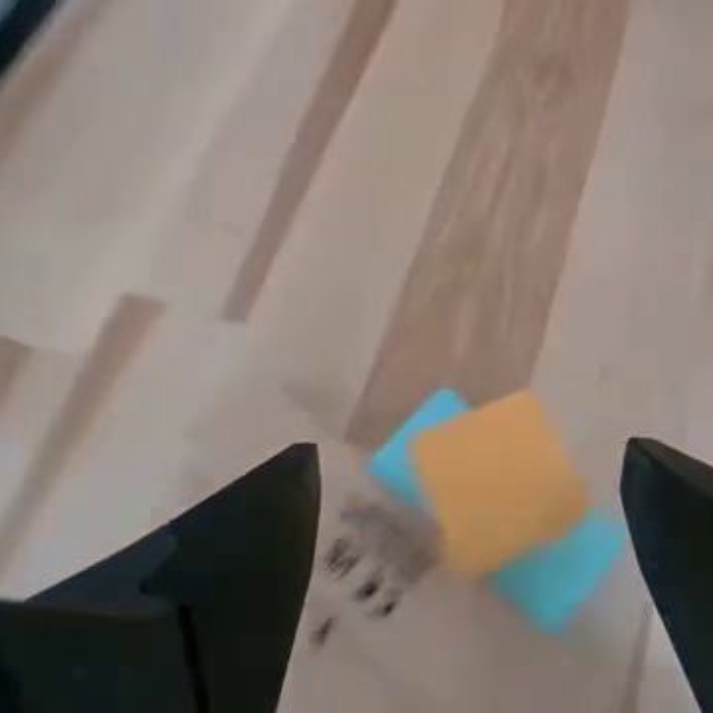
Operator: With columns numbered from the right edge, is the column shift that would bring the orange block at column 504, row 484 to the centre positive or negative?
Robot: positive
Operator: Is the orange block at column 504, row 484's pixel column index in the image higher than the teal block at column 393, row 468's?
Robot: yes
